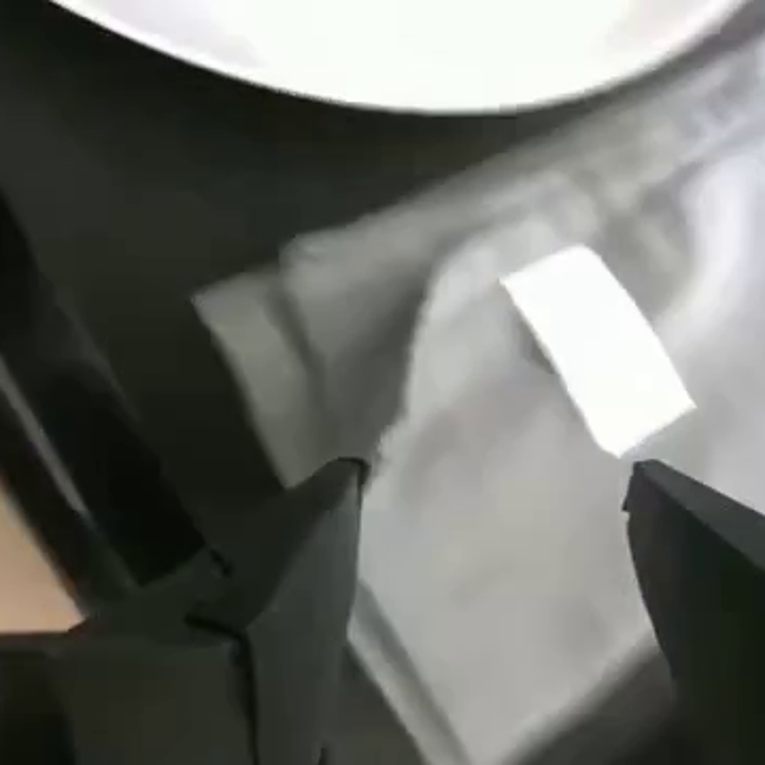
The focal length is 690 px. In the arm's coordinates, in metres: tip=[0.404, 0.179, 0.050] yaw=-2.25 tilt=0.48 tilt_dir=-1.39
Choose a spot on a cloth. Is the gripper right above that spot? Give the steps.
Cloth: pixel (496, 479)
Where the gripper would land: (423, 462)
Offset right in the picture ≈ 0.019 m
Offset up in the picture ≈ -0.004 m
Picture right, in the arm's axes = (cos(yaw), sin(yaw)) = (cos(-2.25), sin(-2.25)) = (-0.628, -0.778)
Picture up, in the arm's axes = (-sin(yaw), cos(yaw)) = (0.778, -0.628)
Move = offset right × picture right + offset up × picture up = 0.019 × (-0.628, -0.778) + (-0.004) × (0.778, -0.628) = (-0.015, -0.012) m
New position = tip + move = (0.404, 0.179) + (-0.015, -0.012) = (0.389, 0.167) m
Length of the move = √((-0.015)² + (-0.012)²) = 0.019 m
Lined up (within 0.02 m)? 0.019 < 0.02, so yes
